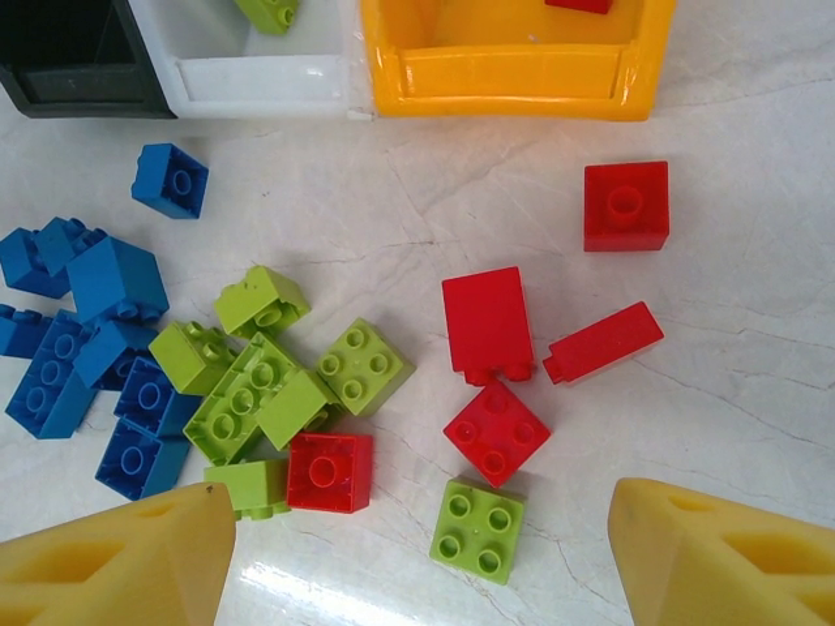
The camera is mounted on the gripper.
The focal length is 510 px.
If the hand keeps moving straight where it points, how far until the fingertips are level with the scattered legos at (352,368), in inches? 5.0 in
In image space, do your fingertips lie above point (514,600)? Yes
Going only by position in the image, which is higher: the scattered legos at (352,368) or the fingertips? The scattered legos at (352,368)
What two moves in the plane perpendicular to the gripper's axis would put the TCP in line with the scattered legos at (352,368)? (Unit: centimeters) Left: 2.8 cm and down: 5.0 cm
